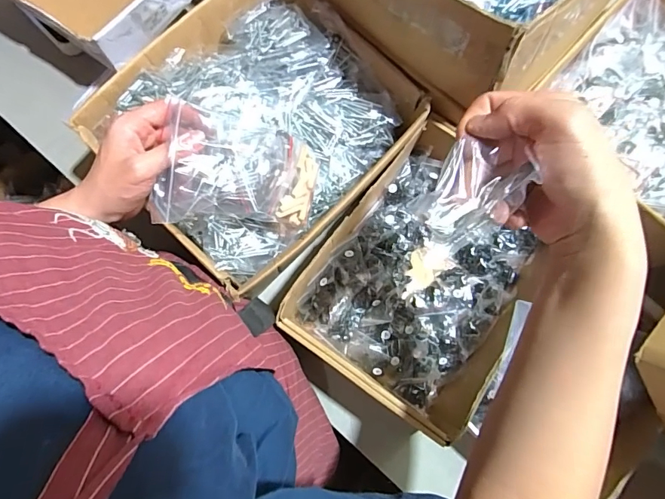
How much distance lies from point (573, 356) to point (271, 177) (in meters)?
0.287

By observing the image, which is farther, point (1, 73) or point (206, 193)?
point (1, 73)

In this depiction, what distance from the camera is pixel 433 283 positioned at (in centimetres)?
52.9

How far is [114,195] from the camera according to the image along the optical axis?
0.370 m

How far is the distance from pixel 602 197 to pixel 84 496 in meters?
0.275

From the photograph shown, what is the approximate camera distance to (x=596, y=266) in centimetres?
24.8

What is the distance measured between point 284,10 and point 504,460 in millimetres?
490

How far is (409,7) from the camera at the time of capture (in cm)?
39.3

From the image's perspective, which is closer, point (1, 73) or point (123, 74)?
point (123, 74)

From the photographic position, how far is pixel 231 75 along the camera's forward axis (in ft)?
1.562

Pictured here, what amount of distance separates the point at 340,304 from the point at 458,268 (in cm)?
15.7

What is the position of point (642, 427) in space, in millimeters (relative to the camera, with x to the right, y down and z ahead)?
(332, 191, 451)

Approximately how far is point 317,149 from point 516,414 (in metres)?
0.335

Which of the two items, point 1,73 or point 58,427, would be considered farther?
point 1,73

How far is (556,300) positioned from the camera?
26.8 cm

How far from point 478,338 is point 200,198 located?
13.37 inches

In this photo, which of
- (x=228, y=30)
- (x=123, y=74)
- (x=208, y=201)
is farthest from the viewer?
(x=228, y=30)

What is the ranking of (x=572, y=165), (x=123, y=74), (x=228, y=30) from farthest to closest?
(x=228, y=30) > (x=123, y=74) > (x=572, y=165)

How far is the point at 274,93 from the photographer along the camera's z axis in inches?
18.39

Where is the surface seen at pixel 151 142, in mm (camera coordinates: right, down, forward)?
(-168, -100, 391)

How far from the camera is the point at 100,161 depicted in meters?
0.371

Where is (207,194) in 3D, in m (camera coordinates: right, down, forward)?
(-0.118, -0.052, 0.398)

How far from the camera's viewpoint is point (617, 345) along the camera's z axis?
0.245m
